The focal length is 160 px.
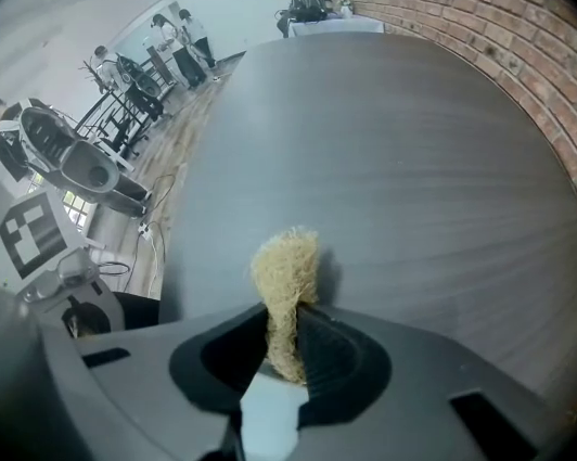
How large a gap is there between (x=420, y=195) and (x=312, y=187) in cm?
10.6

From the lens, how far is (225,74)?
86.42 inches

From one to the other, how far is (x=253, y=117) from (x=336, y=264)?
237mm

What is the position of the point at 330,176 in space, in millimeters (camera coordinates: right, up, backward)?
(42, 54, -157)

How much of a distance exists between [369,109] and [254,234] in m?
0.226

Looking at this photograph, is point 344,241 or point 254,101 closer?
point 344,241

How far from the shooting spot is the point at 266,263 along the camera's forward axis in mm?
105

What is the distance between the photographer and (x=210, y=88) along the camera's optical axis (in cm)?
204.3

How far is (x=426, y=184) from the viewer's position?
0.134 metres

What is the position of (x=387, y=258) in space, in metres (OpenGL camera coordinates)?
(0.081, -0.023, -0.122)

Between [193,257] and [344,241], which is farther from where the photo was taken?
[193,257]

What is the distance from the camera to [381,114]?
6.86 inches

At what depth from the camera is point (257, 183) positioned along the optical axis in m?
0.171

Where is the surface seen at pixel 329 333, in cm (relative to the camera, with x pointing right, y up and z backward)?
(2.0, -5.0, -7.1)

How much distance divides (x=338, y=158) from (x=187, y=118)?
8.622ft

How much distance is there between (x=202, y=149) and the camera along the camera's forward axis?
215 millimetres

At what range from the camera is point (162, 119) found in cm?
200.5

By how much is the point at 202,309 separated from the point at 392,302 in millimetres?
164

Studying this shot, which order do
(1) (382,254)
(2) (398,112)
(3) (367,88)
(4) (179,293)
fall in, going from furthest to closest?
(3) (367,88) → (2) (398,112) → (4) (179,293) → (1) (382,254)

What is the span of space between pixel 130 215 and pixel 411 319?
6.680 feet

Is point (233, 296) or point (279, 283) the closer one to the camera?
point (279, 283)

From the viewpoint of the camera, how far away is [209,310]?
13.6 centimetres

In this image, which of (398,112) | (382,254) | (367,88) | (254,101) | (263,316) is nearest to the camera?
(263,316)
